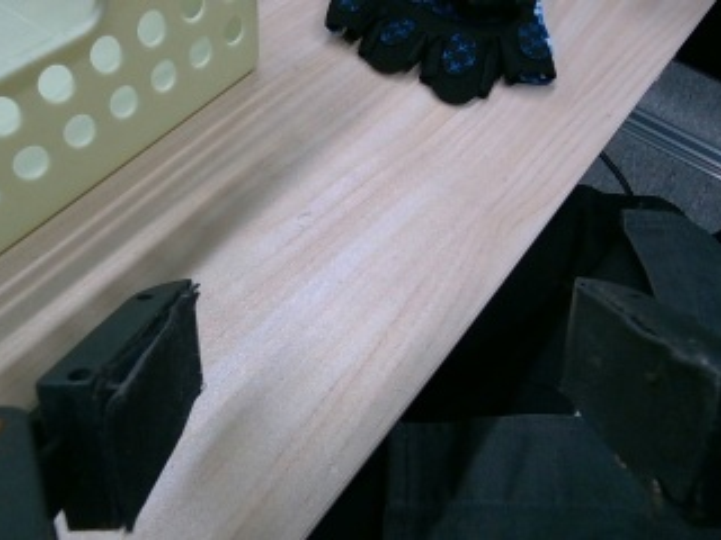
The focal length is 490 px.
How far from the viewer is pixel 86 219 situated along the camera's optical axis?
0.463 ft

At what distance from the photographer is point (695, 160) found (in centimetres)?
115.5

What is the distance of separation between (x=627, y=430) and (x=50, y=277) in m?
0.14

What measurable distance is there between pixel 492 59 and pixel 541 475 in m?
0.17

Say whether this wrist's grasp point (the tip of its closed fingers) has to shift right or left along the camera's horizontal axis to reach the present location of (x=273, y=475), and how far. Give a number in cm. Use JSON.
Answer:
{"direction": "left", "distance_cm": 2.6}

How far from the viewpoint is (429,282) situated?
14.2cm

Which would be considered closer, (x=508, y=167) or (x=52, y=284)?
(x=52, y=284)

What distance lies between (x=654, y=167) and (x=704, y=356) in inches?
49.59

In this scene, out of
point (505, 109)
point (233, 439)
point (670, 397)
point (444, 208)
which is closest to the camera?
point (670, 397)

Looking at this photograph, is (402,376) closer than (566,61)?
Yes

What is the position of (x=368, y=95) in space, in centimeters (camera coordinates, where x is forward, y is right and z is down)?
(18.1, 0.3, -6.5)

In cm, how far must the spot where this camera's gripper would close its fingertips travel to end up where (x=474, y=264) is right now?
4.4

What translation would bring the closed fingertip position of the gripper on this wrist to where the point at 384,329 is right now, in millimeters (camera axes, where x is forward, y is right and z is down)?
(19, 0, 9)

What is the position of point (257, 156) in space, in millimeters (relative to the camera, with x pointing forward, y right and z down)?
(160, -34, -38)

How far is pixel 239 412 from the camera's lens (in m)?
0.12

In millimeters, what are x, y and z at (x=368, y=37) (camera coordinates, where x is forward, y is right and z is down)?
(190, 3, -91)

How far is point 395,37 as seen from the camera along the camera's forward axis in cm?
18.9

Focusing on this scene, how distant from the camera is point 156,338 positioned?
7.5cm

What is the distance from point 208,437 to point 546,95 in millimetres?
170

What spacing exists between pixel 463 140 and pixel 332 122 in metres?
0.05

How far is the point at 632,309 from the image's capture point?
81 mm

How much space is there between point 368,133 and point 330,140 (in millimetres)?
14

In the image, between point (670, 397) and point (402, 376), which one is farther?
point (402, 376)

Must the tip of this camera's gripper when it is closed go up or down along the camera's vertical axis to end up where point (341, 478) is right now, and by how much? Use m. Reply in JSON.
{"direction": "down", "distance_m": 0.040}

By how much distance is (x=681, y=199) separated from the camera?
1.09 meters

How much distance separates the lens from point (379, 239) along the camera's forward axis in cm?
14.8

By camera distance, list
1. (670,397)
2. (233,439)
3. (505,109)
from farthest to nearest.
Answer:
(505,109) → (233,439) → (670,397)
